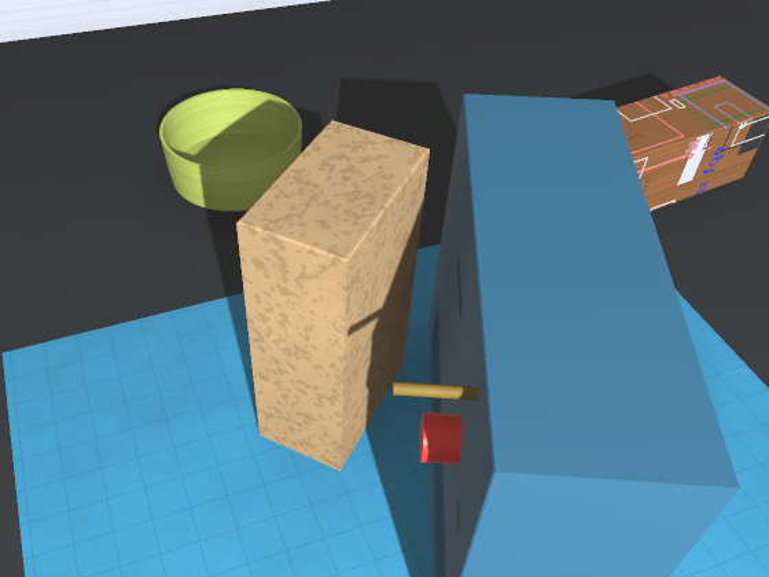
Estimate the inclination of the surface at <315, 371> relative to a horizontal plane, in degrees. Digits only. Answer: 90
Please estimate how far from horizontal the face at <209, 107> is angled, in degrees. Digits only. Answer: 86
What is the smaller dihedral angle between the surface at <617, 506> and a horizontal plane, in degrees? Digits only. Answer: 90
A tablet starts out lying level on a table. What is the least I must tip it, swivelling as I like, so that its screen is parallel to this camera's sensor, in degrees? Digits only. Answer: 45
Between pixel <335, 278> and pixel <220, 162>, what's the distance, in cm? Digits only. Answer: 28
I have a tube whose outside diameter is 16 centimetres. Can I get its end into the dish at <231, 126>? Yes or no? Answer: No
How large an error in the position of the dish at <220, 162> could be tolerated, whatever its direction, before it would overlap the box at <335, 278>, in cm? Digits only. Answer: 12
